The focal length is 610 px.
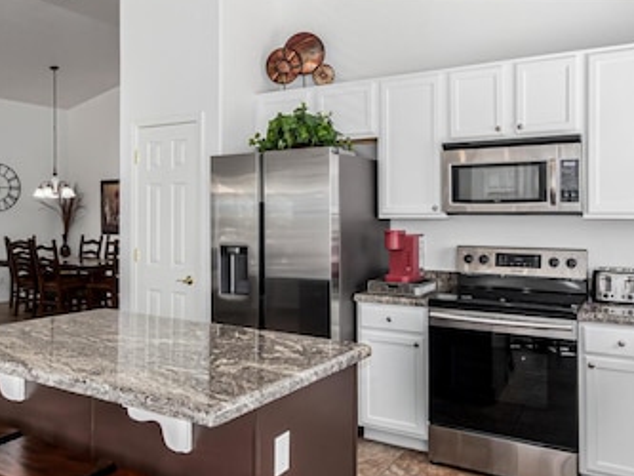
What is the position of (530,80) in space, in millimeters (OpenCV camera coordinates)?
(1186, -878, 3372)

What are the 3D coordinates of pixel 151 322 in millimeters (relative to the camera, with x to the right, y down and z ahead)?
(-725, 365, 2705)

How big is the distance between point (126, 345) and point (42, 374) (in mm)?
374

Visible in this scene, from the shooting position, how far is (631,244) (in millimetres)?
3472

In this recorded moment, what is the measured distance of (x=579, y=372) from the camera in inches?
121

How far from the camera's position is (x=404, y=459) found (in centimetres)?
356

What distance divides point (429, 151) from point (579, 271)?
111 centimetres

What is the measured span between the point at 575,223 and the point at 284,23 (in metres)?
2.57

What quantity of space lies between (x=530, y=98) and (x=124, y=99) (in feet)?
9.26

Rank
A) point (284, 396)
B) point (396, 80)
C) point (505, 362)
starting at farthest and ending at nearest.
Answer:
point (396, 80)
point (505, 362)
point (284, 396)

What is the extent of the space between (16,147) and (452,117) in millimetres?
7132

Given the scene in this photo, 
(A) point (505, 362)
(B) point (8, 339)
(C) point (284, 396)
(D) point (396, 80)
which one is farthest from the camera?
(D) point (396, 80)

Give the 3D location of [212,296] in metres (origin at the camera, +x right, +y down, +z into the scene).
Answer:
(-0.68, 0.37, 4.00)

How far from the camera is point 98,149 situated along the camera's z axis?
28.9ft

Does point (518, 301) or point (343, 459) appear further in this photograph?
point (518, 301)

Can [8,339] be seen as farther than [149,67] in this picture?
No

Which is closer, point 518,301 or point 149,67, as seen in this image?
point 518,301

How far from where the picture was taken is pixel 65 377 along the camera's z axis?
186 centimetres

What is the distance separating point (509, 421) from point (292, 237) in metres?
1.54

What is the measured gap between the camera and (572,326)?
9.97ft

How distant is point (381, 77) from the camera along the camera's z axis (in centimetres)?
406

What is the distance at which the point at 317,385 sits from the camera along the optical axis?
210 cm

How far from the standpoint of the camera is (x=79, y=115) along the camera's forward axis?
9.05 meters
